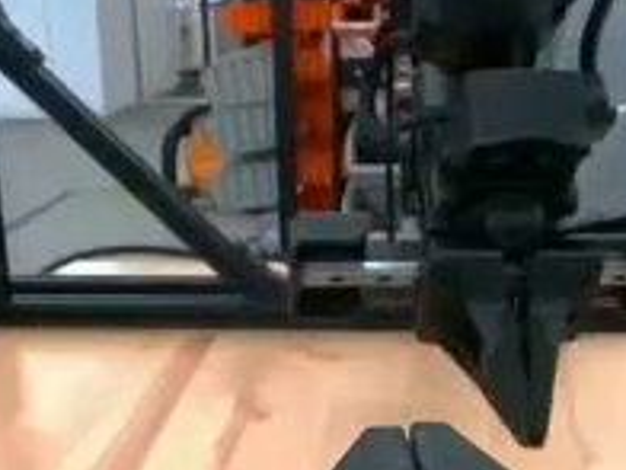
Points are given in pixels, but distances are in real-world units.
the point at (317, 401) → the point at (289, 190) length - 206 centimeters
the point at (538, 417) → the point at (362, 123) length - 220 centimeters
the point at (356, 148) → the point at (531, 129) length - 218 centimeters
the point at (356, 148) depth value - 257 centimeters
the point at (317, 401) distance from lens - 62 centimeters
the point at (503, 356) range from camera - 40 centimeters
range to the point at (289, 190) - 267 centimeters
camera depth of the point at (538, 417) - 39 centimeters
